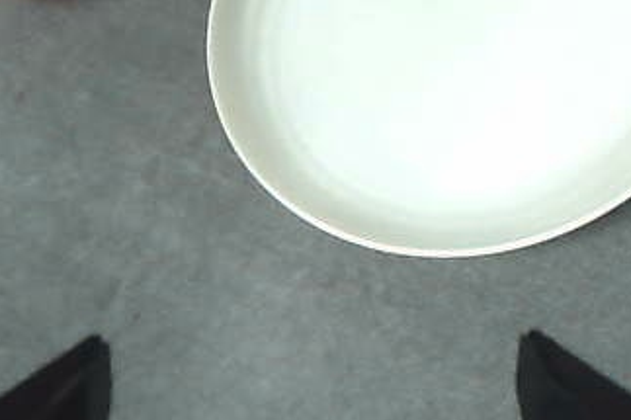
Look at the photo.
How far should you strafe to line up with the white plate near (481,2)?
0.067 m right
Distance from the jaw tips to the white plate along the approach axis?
0.244 m
